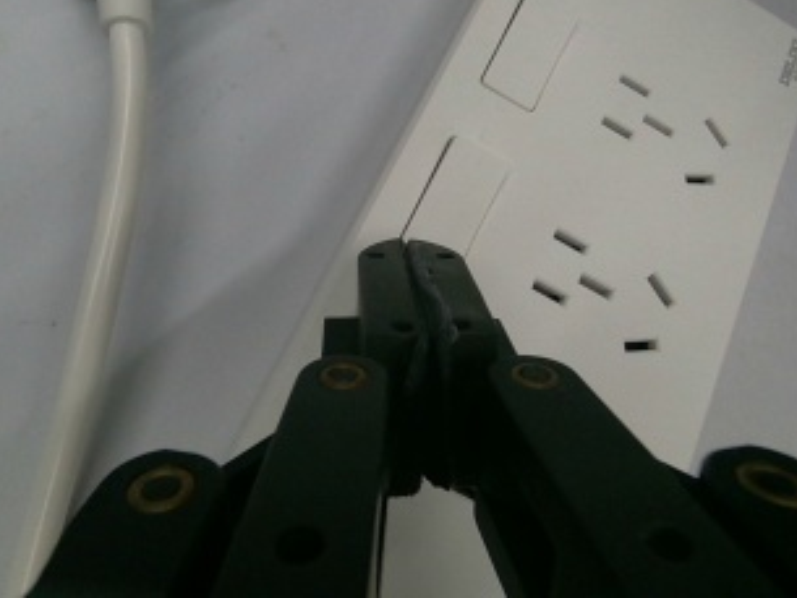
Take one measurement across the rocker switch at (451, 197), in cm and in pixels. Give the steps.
Physical size ≈ 1.3 cm
Opposite edges: (428, 186), (484, 214)
Size in the image = √((484 - 428)² + (214 - 186)²) = 63 px
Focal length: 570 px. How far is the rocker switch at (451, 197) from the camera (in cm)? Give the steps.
Distance = focal length × physical size / size in the image = 570 × 1.3 / 63 = 11.8 cm
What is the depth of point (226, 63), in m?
0.140
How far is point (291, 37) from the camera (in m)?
0.145
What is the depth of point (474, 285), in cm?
8.7
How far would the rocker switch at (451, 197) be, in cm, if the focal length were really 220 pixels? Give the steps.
Distance = focal length × physical size / size in the image = 220 × 1.3 / 63 = 4.5 cm
